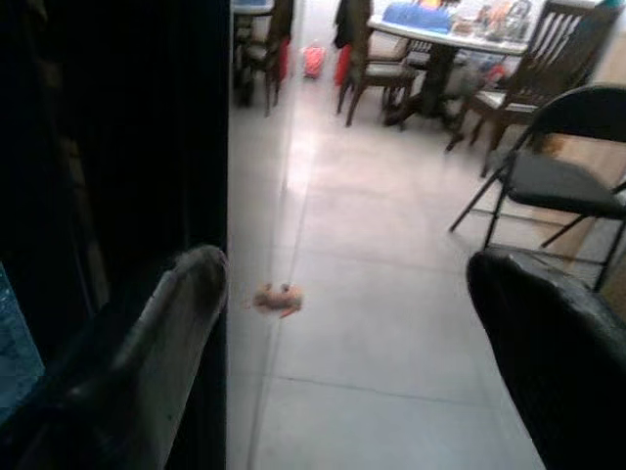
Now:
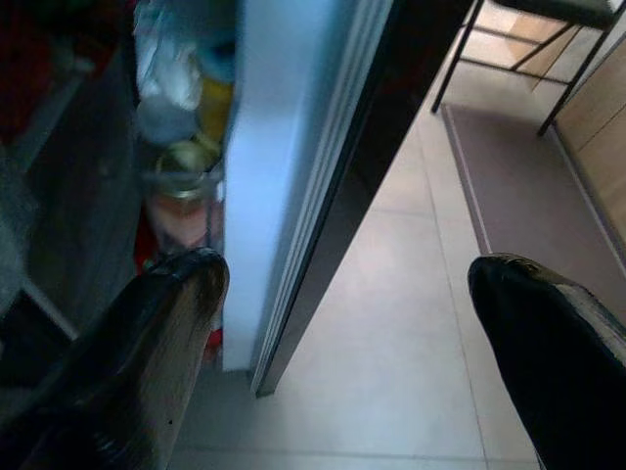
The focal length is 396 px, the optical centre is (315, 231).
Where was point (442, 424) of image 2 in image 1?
out of view
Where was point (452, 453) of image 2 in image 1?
out of view
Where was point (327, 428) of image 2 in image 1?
out of view
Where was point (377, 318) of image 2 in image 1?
out of view
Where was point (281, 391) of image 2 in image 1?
out of view
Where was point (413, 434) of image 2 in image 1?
out of view
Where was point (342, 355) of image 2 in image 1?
out of view
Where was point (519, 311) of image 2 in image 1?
on the gripper
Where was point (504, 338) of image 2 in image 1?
on the gripper
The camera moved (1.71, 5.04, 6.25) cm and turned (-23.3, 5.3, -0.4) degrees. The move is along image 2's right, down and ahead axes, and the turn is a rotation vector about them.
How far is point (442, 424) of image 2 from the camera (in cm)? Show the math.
Match in image 1: out of view, so can't triangulate
Estimated depth ~ 79.9 cm
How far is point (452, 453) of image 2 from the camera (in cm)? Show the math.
Match in image 1: out of view, so can't triangulate
Estimated depth ~ 77.4 cm
